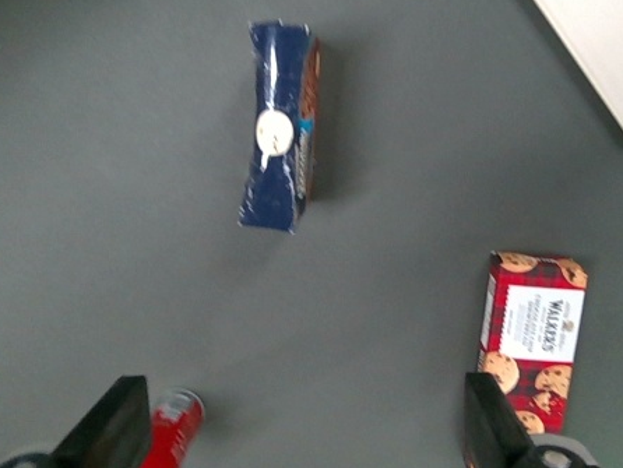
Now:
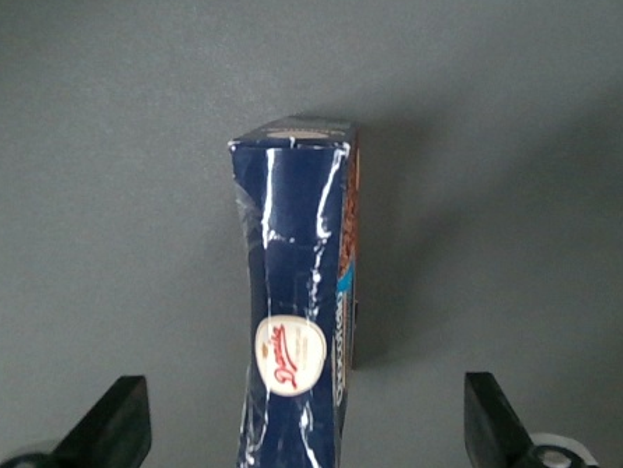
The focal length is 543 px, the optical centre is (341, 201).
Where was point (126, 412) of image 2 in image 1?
on the gripper
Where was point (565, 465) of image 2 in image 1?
on the gripper
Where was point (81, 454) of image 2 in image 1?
on the gripper
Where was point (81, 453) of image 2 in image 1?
on the gripper
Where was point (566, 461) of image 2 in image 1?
on the gripper
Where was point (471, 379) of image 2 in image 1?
on the gripper
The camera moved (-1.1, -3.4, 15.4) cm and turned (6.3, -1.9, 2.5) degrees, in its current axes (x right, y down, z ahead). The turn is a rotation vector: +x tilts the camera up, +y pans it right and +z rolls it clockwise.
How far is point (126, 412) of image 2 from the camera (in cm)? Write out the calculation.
Same point in image 1: it moves with the camera, so can't triangulate
Estimated depth ≈ 13.4 cm
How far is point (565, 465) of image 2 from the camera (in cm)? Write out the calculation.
Same point in image 1: it moves with the camera, so can't triangulate
Estimated depth ≈ 9.9 cm
